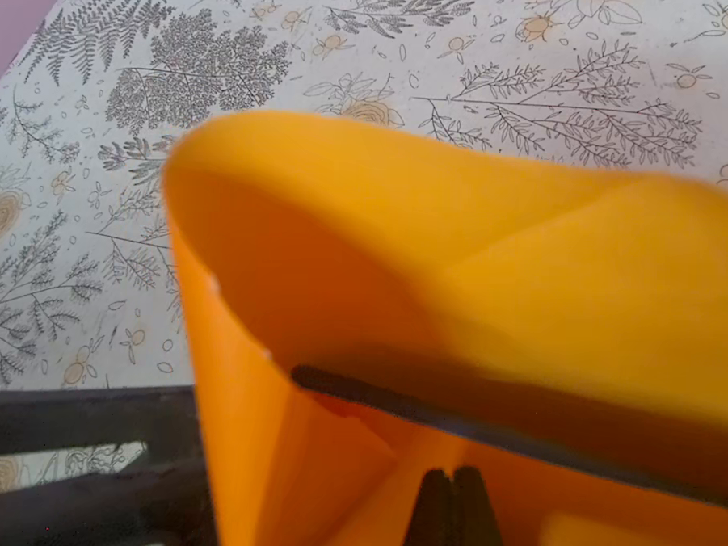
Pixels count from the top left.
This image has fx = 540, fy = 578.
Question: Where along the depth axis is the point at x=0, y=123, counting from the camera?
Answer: 19.0 inches.

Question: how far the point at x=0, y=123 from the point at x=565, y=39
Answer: 17.7 inches.

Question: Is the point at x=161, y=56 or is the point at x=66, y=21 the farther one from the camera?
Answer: The point at x=66, y=21.

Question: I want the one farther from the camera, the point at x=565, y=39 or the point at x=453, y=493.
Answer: The point at x=565, y=39.

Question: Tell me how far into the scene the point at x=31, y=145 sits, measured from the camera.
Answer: 17.8 inches.

